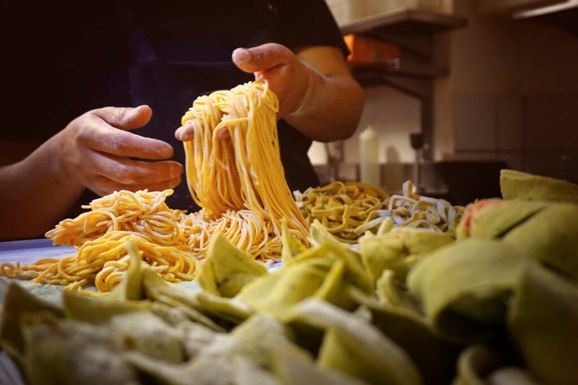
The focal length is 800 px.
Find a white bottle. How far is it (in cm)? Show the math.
Pixel: (369, 157)
Edges: (368, 126), (371, 184)
Span in pixels = sqrt((371 - 368)^2 + (184 - 126)^2) = 58 px
Physical span: about 19.0 cm
Depth = focal length * physical span / span in pixels = 800 * 19.0 / 58 = 262.1 cm
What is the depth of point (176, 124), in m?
2.079
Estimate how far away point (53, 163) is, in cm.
204.6
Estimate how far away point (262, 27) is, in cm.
217.8
